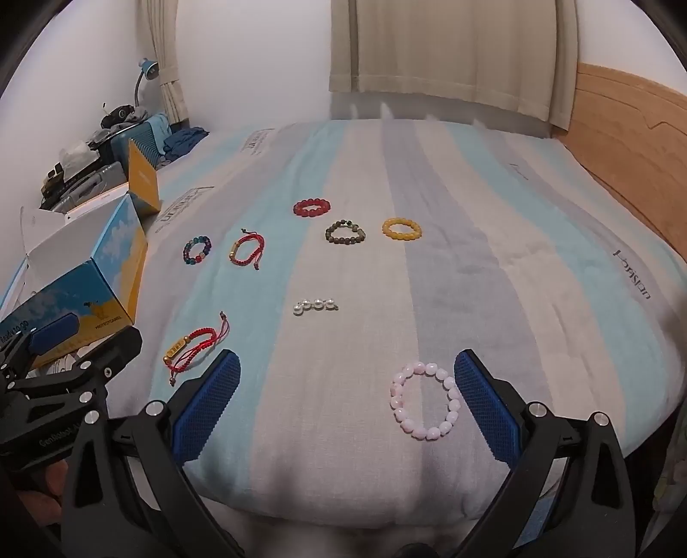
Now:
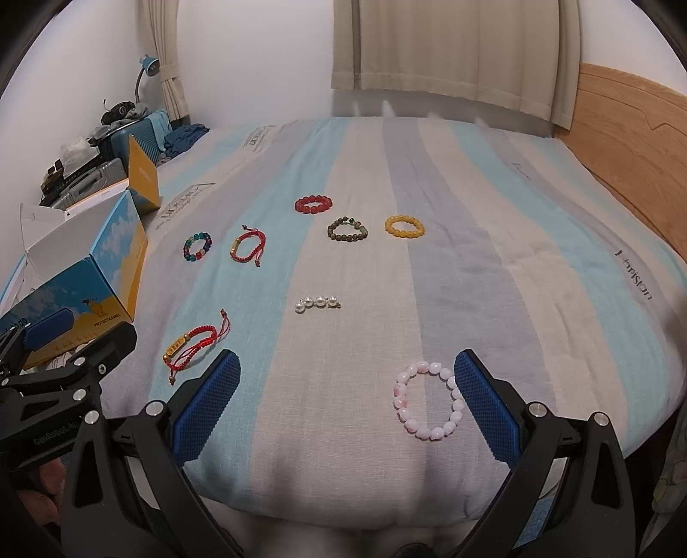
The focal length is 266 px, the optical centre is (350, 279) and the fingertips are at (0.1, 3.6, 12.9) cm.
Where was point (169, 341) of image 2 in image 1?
[169, 343]
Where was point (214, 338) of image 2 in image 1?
[213, 340]
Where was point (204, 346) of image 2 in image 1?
[204, 348]
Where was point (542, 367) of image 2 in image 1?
[538, 366]
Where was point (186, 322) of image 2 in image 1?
[186, 324]
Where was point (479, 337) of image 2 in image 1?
[475, 337]
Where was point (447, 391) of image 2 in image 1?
[443, 391]
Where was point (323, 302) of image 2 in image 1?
[321, 305]
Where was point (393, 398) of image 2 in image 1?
[390, 398]
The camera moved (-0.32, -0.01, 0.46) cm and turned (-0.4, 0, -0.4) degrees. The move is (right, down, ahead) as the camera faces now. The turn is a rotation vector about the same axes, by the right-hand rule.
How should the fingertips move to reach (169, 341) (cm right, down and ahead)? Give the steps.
In image 1: (169, 343)
Lens distortion: too large to triangulate
Estimated depth ~ 25.0 cm
Right of the camera ~ -21.1 cm
Down from the camera ~ 7.2 cm
From the fingertips = (right, down, depth) - fingertips = (-21.1, 7.2, 25.0) - (0.1, 3.6, 12.9) = (-21.2, 3.6, 12.1) cm
Between the fingers? no
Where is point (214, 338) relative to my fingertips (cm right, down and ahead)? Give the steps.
In image 1: (213, 340)
Lens distortion: too large to triangulate
Estimated depth ~ 24.9 cm
Right of the camera ~ -14.5 cm
Down from the camera ~ 6.2 cm
From the fingertips = (right, down, depth) - fingertips = (-14.5, 6.2, 24.9) - (0.1, 3.6, 12.9) = (-14.6, 2.6, 12.0) cm
Between the fingers? no
